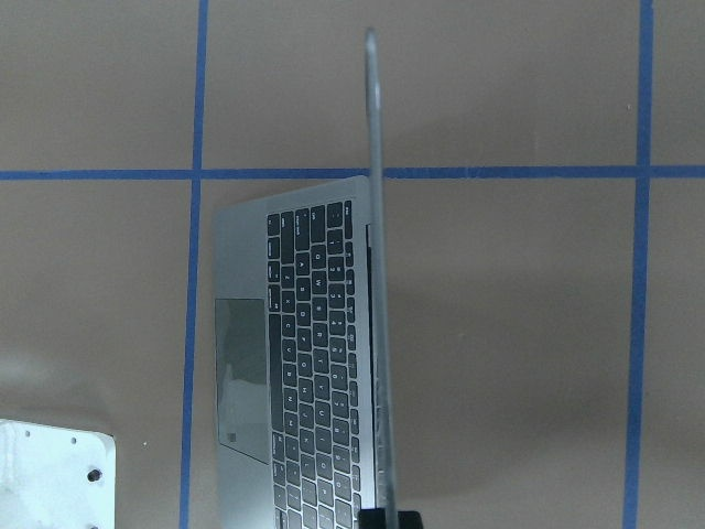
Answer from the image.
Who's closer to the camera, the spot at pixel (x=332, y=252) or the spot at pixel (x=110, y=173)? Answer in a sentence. Between the spot at pixel (x=332, y=252) and the spot at pixel (x=110, y=173), the one closer to the camera is the spot at pixel (x=332, y=252).
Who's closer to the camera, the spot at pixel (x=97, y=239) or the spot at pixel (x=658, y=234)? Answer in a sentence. Between the spot at pixel (x=97, y=239) and the spot at pixel (x=658, y=234), the one closer to the camera is the spot at pixel (x=658, y=234).
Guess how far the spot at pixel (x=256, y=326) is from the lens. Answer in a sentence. The camera sees the spot at pixel (x=256, y=326) at a depth of 46.9 centimeters.
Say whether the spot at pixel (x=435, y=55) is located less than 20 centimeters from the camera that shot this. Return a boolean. False
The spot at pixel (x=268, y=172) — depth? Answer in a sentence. Measured from the camera, the spot at pixel (x=268, y=172) is 48.7 centimeters away.
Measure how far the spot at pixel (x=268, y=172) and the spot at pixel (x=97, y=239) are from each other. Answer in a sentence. The actual distance between the spot at pixel (x=268, y=172) and the spot at pixel (x=97, y=239) is close to 20.4 centimeters.
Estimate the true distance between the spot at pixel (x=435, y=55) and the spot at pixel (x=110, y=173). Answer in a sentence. The distance separating the spot at pixel (x=435, y=55) and the spot at pixel (x=110, y=173) is roughly 34.7 centimeters.
